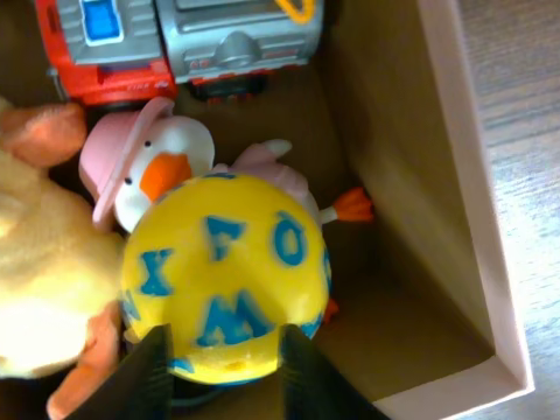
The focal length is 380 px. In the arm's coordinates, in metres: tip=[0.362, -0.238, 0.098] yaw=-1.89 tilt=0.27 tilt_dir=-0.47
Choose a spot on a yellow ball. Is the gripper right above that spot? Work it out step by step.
Yellow ball: pixel (225, 257)
Going straight down, the gripper lands at: (224, 344)
Error right in the picture: about 0.000 m
Error up in the picture: about 0.022 m
Picture right, in the arm's axes = (cos(yaw), sin(yaw)) = (cos(-1.89), sin(-1.89)) = (-0.314, -0.949)
Picture up, in the arm's axes = (-sin(yaw), cos(yaw)) = (0.949, -0.314)
Move = error right * picture right + error up * picture up = 0.000 * (-0.314, -0.949) + 0.022 * (0.949, -0.314) = (0.021, -0.007) m
New position = tip + move = (0.362, -0.238) + (0.021, -0.007) = (0.383, -0.245) m
Length of the move = sqrt(0.021^2 + (-0.007)^2) = 0.022 m
Lined up (within 0.02 m)? 0.022 >= 0.02, so no
